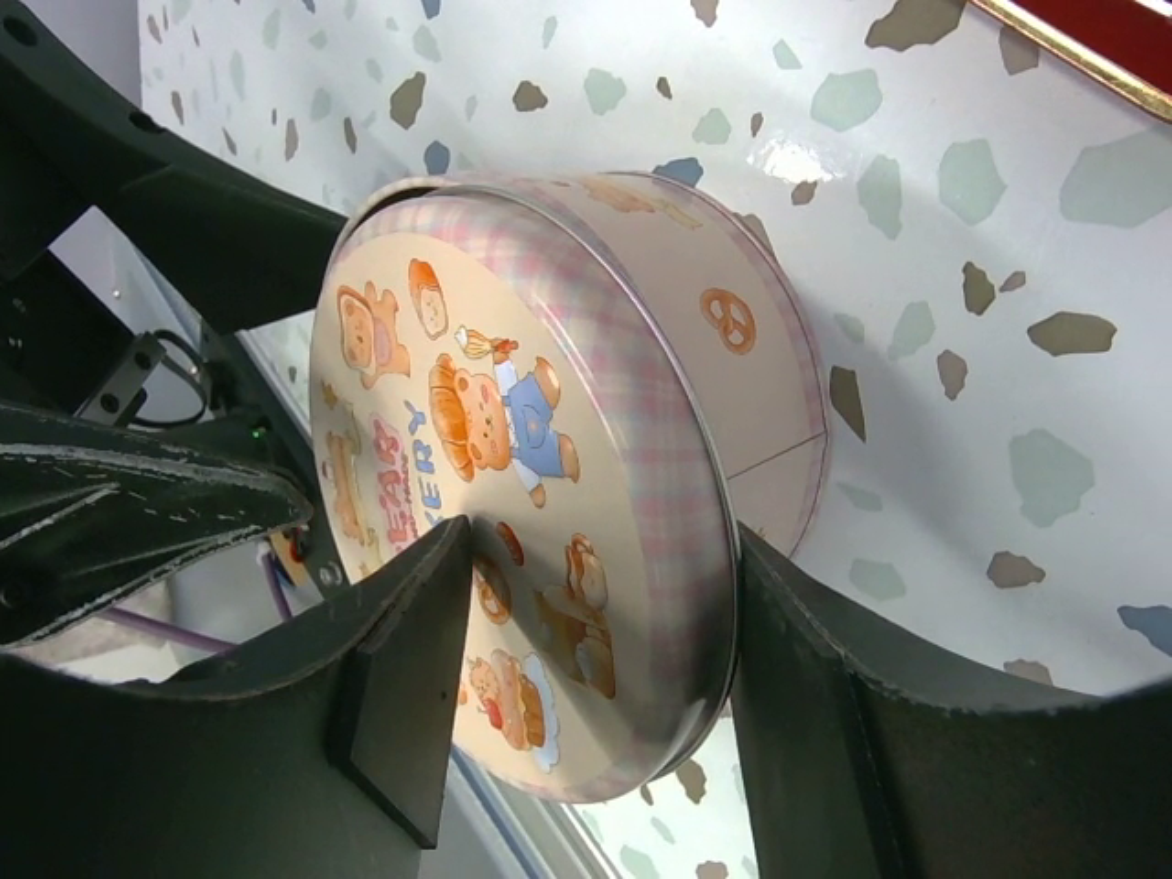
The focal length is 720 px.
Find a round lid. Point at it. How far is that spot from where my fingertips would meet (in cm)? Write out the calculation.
Where the fingertips would meet: pixel (593, 537), depth: about 14.9 cm
Round lid: pixel (495, 383), depth: about 12.6 cm
Forward = object depth - fingertip depth = 12.6 - 14.9 = -2.3 cm
Right of the fingertips: about -1.7 cm
Down from the fingertips: about -3.0 cm
Total distance = sqrt(forward^2 + right^2 + down^2) = sqrt((-2.3)^2 + (-1.7)^2 + (-3.0)^2) = 4.1 cm
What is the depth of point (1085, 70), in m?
0.106
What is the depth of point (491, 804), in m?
0.352
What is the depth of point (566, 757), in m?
0.141
